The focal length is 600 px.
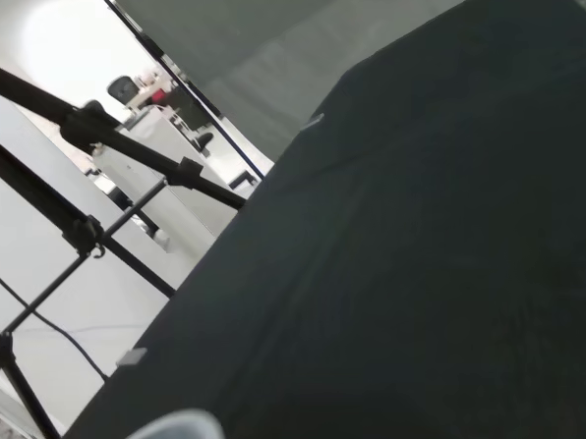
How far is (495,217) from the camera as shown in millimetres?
386

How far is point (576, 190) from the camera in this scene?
1.159 ft

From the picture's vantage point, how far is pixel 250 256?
0.619 m

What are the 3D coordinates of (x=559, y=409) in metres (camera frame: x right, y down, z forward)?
(0.111, 0.079, 0.250)

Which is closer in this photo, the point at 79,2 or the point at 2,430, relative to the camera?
the point at 2,430

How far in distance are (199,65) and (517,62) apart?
3.367 ft

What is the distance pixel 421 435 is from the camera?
28.8cm

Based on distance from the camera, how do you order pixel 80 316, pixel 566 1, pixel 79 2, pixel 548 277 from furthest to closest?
pixel 79 2
pixel 80 316
pixel 566 1
pixel 548 277

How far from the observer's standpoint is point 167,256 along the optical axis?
11.181ft

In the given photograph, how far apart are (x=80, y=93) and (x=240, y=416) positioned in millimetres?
4478

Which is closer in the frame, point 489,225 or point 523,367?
point 523,367

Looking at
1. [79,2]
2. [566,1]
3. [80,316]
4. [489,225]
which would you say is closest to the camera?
[489,225]

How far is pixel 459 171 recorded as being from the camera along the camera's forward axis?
465 millimetres

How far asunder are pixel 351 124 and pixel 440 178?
0.283 m

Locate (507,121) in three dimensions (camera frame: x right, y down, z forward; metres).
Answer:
(0.170, -0.078, 0.476)

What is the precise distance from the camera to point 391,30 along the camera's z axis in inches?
47.83

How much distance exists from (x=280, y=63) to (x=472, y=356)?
115.1 centimetres

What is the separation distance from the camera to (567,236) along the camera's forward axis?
328 mm

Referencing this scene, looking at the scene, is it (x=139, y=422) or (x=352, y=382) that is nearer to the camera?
(x=352, y=382)

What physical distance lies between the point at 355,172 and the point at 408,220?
158 millimetres

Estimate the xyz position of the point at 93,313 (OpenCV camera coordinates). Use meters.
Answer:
(-0.940, 0.448, 2.871)

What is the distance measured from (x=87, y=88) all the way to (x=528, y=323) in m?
4.607

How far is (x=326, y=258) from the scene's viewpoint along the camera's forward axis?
499 millimetres
